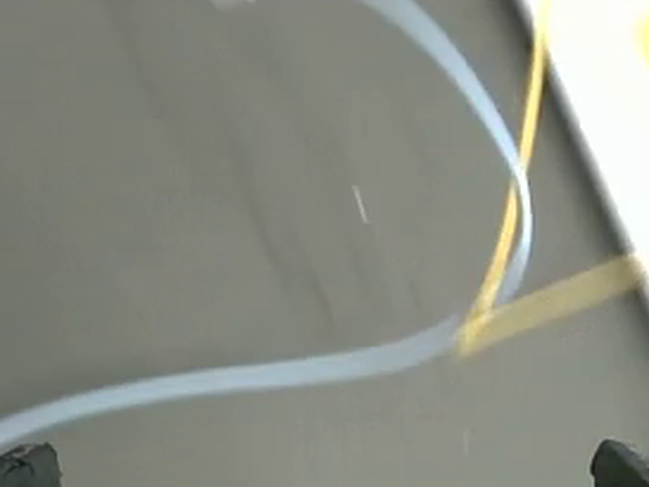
Quick one: depth of the spot at (460, 440)?
A. 38.4 centimetres B. 8.4 centimetres C. 17.9 centimetres D. 3.9 centimetres
A. 38.4 centimetres
Depth reading at the spot at (36, 13)?
A. 30.8 centimetres B. 66.2 centimetres
A. 30.8 centimetres
Which is farther from the spot the photo was taken from, the spot at (619, 241) or the spot at (386, 433)?
A. the spot at (386, 433) B. the spot at (619, 241)
B. the spot at (619, 241)
